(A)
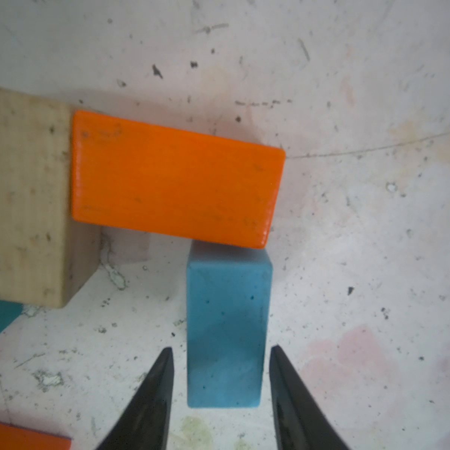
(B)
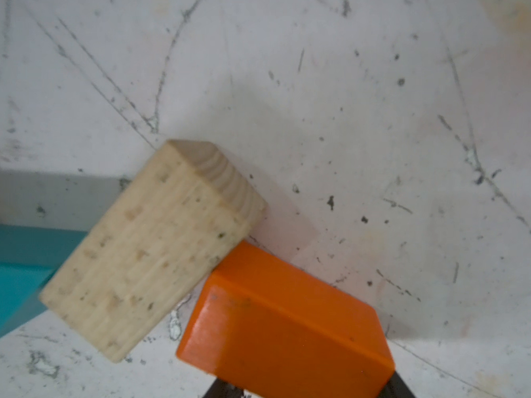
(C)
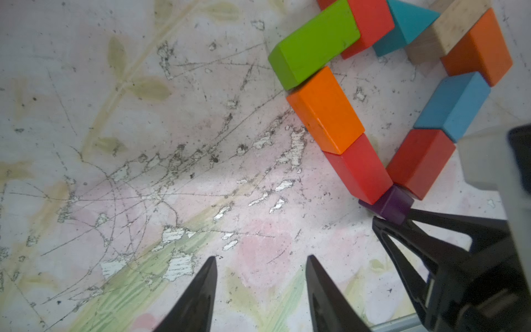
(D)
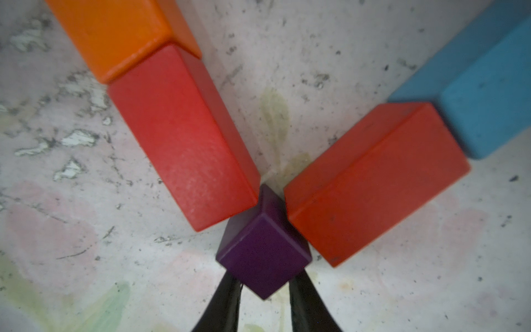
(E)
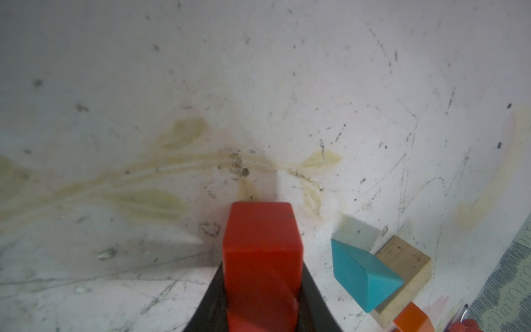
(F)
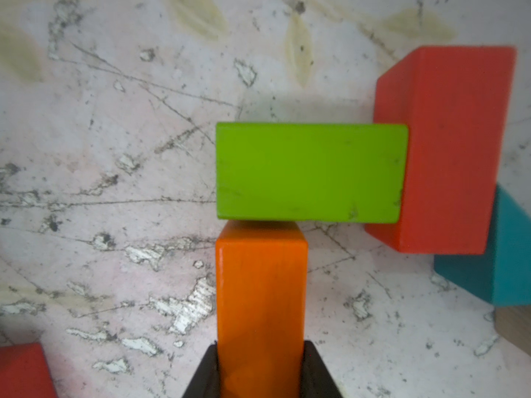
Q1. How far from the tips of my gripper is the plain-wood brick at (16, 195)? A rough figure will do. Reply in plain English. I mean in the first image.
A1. Distance from the fingertips to the plain-wood brick at (16, 195): 85 mm.

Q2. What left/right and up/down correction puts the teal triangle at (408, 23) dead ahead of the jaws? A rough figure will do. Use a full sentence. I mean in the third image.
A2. To aim the arm at the teal triangle at (408, 23), jog it 115 mm right and 113 mm up.

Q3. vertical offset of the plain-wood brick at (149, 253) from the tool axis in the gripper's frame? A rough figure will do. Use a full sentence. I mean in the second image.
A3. In the wrist camera image, the vertical offset of the plain-wood brick at (149, 253) from the gripper's pointing line is 49 mm up.

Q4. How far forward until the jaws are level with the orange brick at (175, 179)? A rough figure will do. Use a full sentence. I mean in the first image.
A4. In the gripper's forward direction, the gap from the tips to the orange brick at (175, 179) measures 8 mm.

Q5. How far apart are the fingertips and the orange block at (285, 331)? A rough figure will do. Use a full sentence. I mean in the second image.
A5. The orange block at (285, 331) is located 31 mm from the end effector's fingertips.

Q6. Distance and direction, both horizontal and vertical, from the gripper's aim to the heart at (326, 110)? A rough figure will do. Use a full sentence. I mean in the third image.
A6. Lining the jaws up with the heart at (326, 110) requires a translation of 49 mm right and 56 mm up.

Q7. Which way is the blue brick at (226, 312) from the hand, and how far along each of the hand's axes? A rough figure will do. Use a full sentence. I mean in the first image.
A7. The fingertips will meet the blue brick at (226, 312) after a gripper-frame move of 1 mm right, 23 mm up and 1 mm forward.

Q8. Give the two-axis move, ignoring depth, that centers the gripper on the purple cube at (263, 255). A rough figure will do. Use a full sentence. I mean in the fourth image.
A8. Before approaching the purple cube at (263, 255), the arm must first move 0 mm left and 23 mm up.

